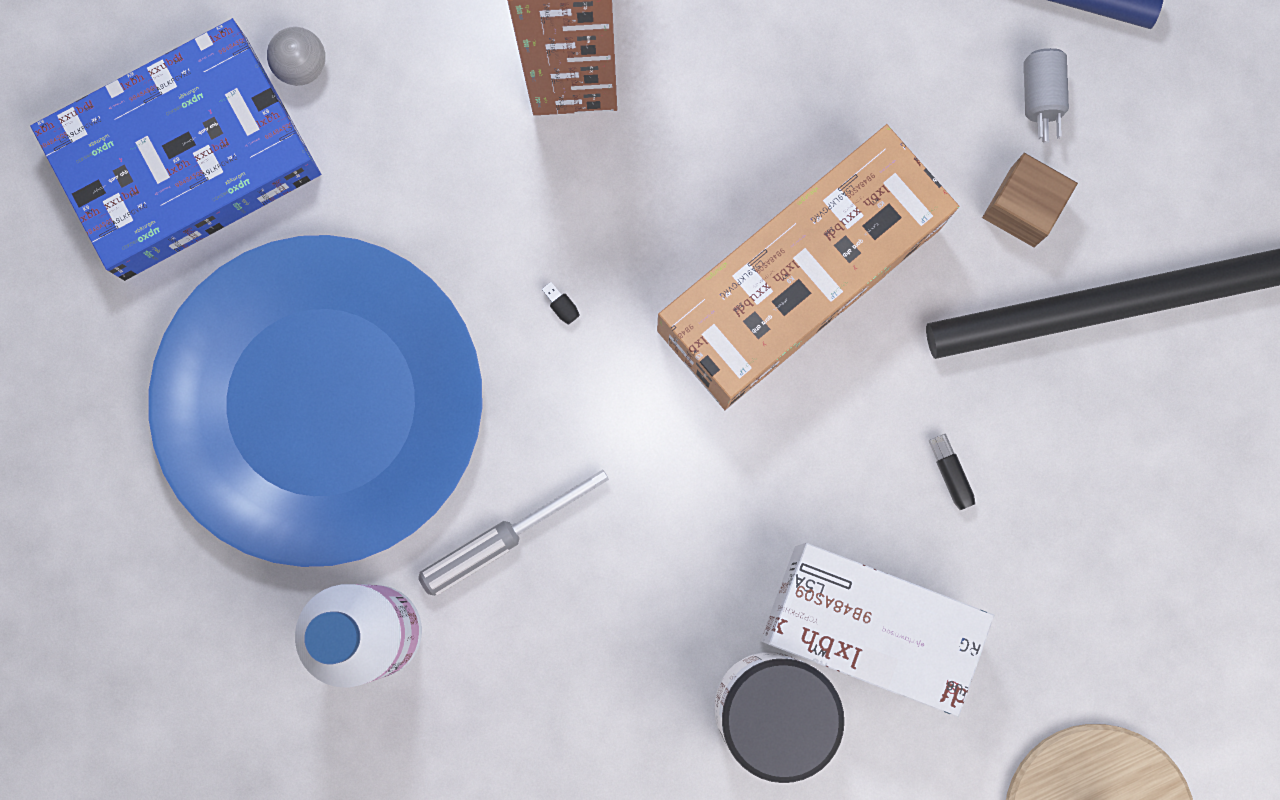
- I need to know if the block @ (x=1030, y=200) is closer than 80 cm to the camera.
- No.
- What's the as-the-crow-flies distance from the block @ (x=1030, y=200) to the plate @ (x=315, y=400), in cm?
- ~50.1 cm.
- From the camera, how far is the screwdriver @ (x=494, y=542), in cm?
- ~106.1 cm.
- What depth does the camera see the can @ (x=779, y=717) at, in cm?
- ~95.8 cm.
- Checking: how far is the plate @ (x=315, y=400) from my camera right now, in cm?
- ~108.8 cm.
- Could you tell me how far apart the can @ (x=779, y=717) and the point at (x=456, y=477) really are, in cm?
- ~27.0 cm.
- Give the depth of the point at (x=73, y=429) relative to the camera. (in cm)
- ~109.0 cm.
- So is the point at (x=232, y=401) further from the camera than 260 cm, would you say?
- No.
